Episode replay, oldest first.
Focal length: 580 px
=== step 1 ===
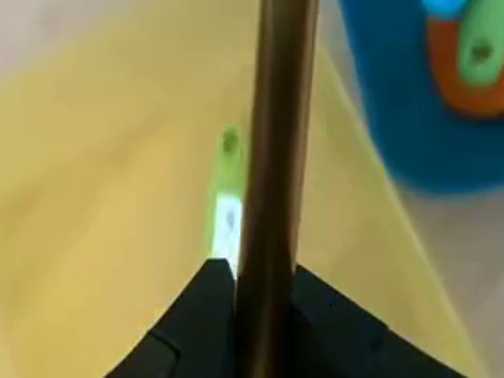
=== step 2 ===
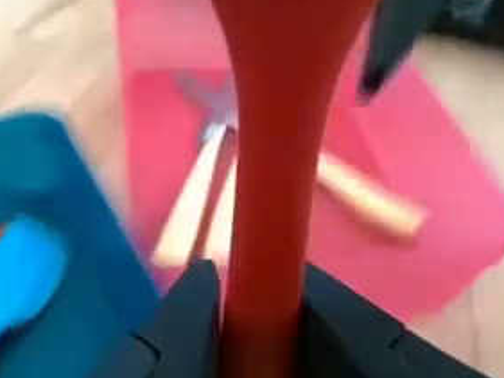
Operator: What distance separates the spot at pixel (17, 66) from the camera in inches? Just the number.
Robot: 16.9
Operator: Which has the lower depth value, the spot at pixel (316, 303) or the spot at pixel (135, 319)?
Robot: spot at pixel (316, 303)
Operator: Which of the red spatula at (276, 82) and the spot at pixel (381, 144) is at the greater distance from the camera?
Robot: spot at pixel (381, 144)
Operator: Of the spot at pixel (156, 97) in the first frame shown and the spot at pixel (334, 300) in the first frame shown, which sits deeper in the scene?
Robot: spot at pixel (156, 97) in the first frame shown
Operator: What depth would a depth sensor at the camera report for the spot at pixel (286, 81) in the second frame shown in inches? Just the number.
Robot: 3.0
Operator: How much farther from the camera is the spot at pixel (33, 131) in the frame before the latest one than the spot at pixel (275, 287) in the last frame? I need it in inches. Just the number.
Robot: 6.8
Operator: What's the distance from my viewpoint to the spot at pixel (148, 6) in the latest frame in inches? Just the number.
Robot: 15.9
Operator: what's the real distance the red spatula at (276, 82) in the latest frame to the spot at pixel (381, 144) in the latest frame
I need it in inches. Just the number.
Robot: 13.2
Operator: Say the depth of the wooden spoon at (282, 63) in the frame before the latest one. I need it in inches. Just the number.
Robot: 2.9
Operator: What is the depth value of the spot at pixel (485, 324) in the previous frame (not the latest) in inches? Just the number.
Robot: 8.0
